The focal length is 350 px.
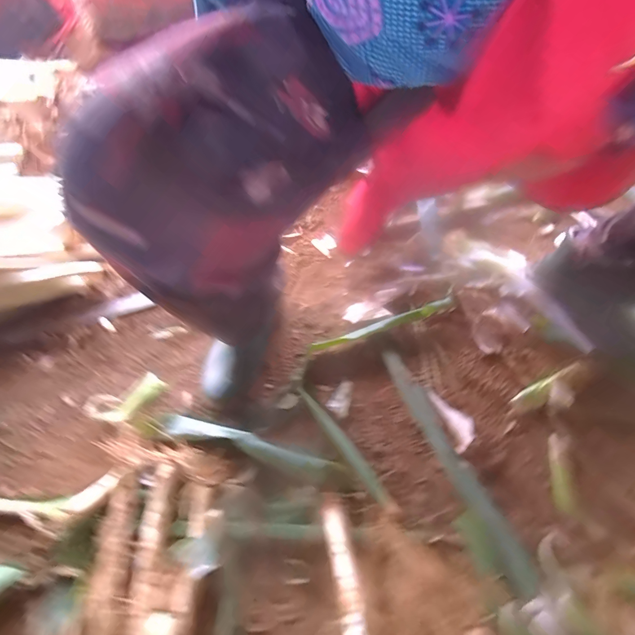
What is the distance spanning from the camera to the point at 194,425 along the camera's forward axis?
1.559ft

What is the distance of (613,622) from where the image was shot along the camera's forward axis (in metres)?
0.346

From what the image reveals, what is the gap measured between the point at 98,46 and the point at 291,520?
157.9cm

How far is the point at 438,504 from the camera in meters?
0.438

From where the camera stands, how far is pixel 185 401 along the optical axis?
0.535 meters

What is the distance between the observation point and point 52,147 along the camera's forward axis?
76.0 centimetres

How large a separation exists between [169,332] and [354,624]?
472 millimetres

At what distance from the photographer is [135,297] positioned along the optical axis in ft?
2.123

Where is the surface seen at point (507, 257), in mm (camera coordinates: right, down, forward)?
(367, -115, 666)

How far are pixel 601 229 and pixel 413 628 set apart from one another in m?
0.548

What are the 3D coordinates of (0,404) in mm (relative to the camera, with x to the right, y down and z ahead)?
(-507, 139, 551)

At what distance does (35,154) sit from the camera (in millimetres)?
729

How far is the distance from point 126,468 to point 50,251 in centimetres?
43.5

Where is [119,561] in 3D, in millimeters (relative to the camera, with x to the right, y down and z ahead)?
(-232, 285, 404)

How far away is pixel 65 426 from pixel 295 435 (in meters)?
0.364

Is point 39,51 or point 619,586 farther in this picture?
point 39,51

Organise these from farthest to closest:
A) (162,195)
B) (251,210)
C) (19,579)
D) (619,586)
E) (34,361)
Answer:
(34,361) > (19,579) > (619,586) > (251,210) > (162,195)

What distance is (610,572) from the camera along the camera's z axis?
365 mm

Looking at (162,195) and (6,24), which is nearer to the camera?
(162,195)

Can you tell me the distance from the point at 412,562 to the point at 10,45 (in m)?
1.794

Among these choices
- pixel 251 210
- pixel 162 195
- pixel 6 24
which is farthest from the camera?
pixel 6 24

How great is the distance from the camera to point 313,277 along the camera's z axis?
66.8cm

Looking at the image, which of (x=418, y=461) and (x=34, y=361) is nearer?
(x=418, y=461)
